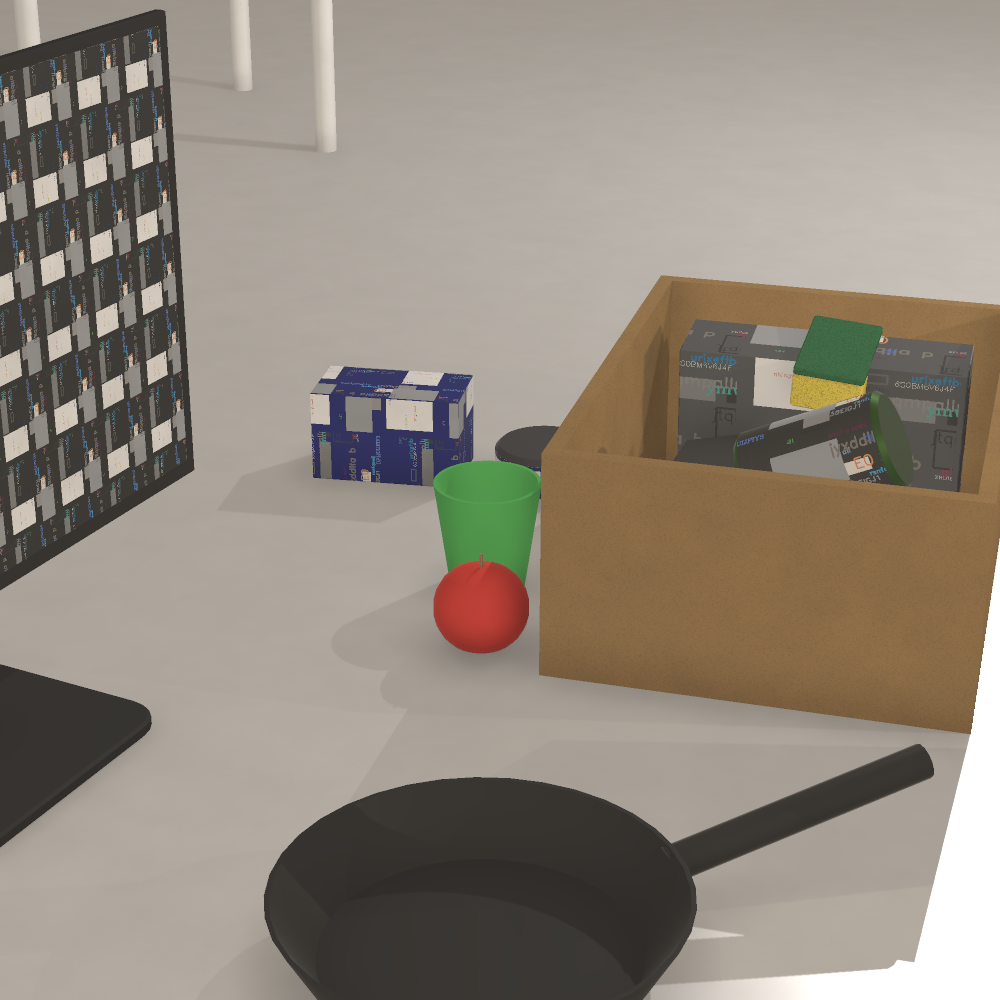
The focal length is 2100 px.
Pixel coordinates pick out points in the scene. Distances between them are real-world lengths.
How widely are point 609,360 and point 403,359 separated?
0.52m

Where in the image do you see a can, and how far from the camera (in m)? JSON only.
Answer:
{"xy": [833, 443], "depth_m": 1.451}

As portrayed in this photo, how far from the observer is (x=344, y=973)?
45.83 inches

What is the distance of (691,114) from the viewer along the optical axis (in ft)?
9.76

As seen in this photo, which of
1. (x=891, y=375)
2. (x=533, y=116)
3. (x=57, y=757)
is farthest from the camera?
(x=533, y=116)

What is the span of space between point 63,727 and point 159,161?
38.9 cm

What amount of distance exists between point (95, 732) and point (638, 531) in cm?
38.6

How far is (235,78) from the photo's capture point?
309.5cm

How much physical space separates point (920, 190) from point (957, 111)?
0.43 m

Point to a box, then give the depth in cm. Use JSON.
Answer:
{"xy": [390, 424], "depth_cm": 176.6}

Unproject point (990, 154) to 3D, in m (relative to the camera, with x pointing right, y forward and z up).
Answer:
(0.649, 2.778, 0.457)

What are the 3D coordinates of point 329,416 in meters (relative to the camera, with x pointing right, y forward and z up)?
(-0.144, 1.773, 0.071)

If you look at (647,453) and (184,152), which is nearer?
(647,453)

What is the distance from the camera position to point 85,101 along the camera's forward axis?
134.8 centimetres

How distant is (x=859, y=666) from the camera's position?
4.633ft

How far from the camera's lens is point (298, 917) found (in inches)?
46.54

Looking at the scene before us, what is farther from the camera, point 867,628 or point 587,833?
point 867,628

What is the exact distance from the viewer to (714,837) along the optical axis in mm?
1209

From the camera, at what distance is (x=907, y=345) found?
1652 mm
